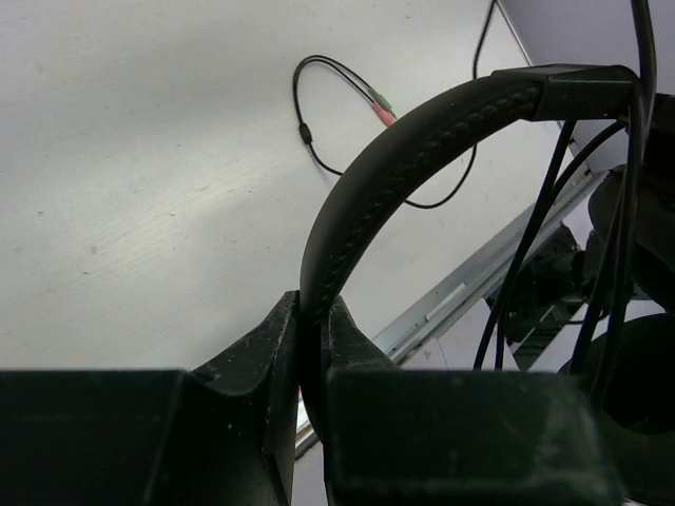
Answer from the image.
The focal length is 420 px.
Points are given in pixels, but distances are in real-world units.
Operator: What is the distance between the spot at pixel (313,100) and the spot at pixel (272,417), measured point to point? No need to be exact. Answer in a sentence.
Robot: As the crow flies, the spot at pixel (313,100) to the spot at pixel (272,417) is 0.41 m.
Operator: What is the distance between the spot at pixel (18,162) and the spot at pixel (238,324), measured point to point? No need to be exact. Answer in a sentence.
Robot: As the crow flies, the spot at pixel (18,162) to the spot at pixel (238,324) is 0.21 m.
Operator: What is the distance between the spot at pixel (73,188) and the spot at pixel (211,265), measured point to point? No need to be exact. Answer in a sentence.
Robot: As the crow flies, the spot at pixel (73,188) to the spot at pixel (211,265) is 0.12 m.
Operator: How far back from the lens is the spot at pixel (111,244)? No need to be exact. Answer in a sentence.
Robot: Judging by eye, the spot at pixel (111,244) is 0.33 m from the camera.
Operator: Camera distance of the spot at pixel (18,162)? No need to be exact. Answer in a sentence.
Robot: The spot at pixel (18,162) has a depth from the camera of 0.31 m.
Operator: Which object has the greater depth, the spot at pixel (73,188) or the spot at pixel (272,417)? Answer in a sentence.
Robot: As for the spot at pixel (73,188) and the spot at pixel (272,417), the farther away is the spot at pixel (73,188).
